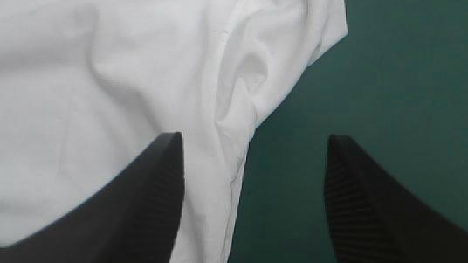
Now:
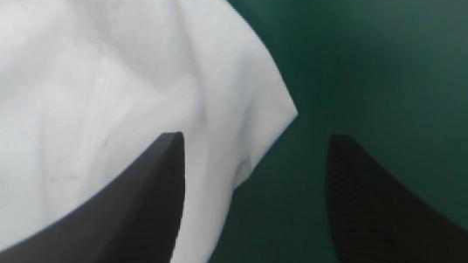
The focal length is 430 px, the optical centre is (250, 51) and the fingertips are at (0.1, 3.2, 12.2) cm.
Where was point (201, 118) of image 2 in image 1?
[298, 21]
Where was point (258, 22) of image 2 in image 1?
out of view
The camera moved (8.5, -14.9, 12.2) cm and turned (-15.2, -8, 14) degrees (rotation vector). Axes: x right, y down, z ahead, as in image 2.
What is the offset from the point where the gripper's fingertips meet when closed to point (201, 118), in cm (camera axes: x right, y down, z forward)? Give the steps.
In image 1: (298, 21)
Lens distortion: small
With the camera's turn undone = (298, 21) rotated by (15.2, 8, -14) degrees = (340, -120)
Parallax in y = -120 - 118 = -238 px
Pixels from centre = -120 - 51 = -171 px
Depth = (focal length · move down - pixels from centre · move ahead) / parallax = (430 · (-14.9) - (-171) · 12.2) / (-238) = (-6407 - (-2086.2)) / (-238) = -4320.8 / (-238) = 18.2 cm
Right of the camera = (x - centre x) · depth / focal length = (201 - 250) · 18.2 / 430 = -2.1 cm
Down from the camera = (y - centre y) · depth / focal length = (118 - 51) · 18.2 / 430 = 2.8 cm
Offset = (right, down, depth) - fingertips = (-2.1, 2.8, 18.2) - (0.1, 3.2, 12.2) = (-2.2, -0.4, 6.0) cm
If I closed now, would that point be between the fingertips? no
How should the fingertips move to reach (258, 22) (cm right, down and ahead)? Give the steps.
In image 1: out of view, so can't triangulate
Depth ≈ 17.9 cm
Right of the camera = (x - centre x) · depth / focal length = (258 - 250) · 17.9 / 430 = 0.3 cm
Down from the camera = (y - centre y) · depth / focal length = (22 - 51) · 17.9 / 430 = -1.2 cm
Offset = (right, down, depth) - fingertips = (0.3, -1.2, 17.9) - (0.1, 3.2, 12.2) = (0.2, -4.4, 5.7) cm
If I closed now, would that point be between the fingertips? no
